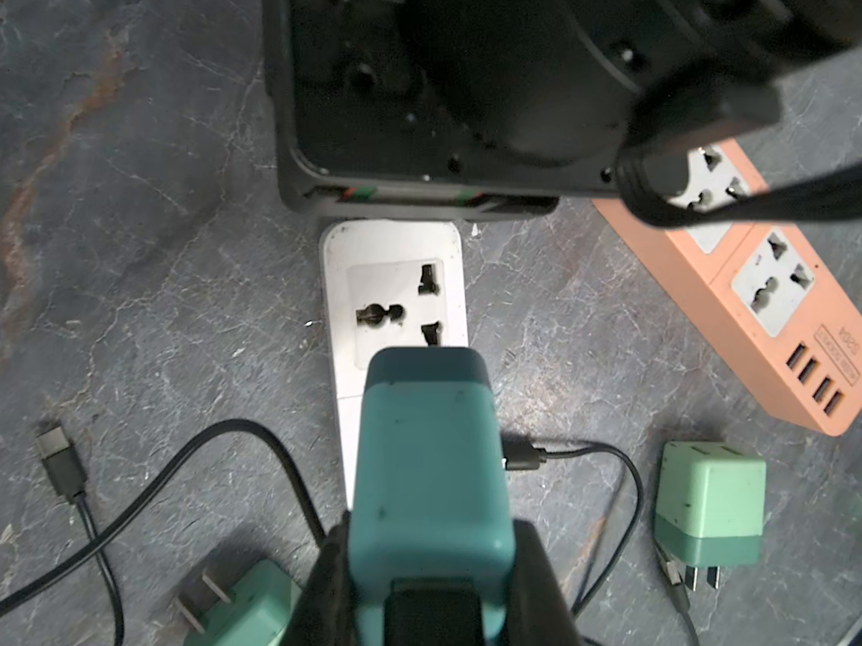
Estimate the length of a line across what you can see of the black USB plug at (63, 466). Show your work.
Actual span ≈ 2.5 cm
Opposite edges: (46, 432), (79, 497)
Span in the image = √((79 − 46)² + (497 − 432)²) = 73 px
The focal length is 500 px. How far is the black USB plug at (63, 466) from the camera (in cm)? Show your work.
Distance from the camera = focal length × actual span ÷ span in the image = 500 × 2.5 ÷ 73 = 17.1 cm
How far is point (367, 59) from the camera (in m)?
0.089
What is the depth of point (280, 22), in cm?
8.4
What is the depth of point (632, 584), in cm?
24.2
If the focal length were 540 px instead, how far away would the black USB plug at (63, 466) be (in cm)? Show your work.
Distance from the camera = focal length × actual span ÷ span in the image = 540 × 2.5 ÷ 73 = 18.5 cm
